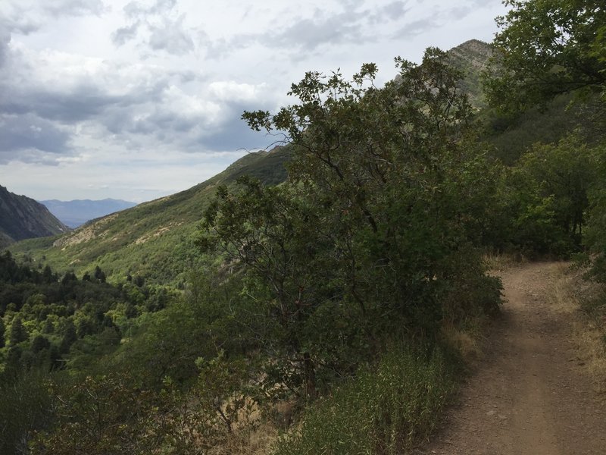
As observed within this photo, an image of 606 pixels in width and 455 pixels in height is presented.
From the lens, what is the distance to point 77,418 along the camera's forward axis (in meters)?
10.1

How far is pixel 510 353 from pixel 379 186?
475cm

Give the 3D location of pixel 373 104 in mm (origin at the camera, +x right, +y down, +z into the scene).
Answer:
(1612, -2831, 9047)

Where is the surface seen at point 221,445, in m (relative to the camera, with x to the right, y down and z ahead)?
(-1.48, 3.97, 7.17)

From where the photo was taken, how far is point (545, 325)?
10.5m

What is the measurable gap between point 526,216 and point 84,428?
19.2m

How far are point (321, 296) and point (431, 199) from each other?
3071 mm

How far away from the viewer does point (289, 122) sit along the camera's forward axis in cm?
719

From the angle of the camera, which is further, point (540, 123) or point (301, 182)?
point (540, 123)

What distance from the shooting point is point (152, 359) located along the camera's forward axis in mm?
22250

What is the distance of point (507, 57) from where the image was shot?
1052 cm

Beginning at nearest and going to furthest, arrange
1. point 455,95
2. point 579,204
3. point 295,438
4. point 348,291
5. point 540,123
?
1. point 295,438
2. point 348,291
3. point 455,95
4. point 579,204
5. point 540,123

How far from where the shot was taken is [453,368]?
23.4 ft

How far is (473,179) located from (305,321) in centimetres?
756

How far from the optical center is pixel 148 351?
80.7ft

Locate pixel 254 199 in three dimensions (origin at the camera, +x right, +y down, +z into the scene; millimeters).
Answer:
(-886, -523, 7242)

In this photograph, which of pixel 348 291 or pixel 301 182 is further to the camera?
pixel 301 182

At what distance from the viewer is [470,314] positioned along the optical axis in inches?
396

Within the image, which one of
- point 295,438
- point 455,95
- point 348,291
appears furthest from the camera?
point 455,95

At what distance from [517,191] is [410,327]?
1513cm

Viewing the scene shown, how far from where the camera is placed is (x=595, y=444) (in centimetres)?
520

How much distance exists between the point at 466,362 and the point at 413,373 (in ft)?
8.13

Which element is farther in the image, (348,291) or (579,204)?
(579,204)
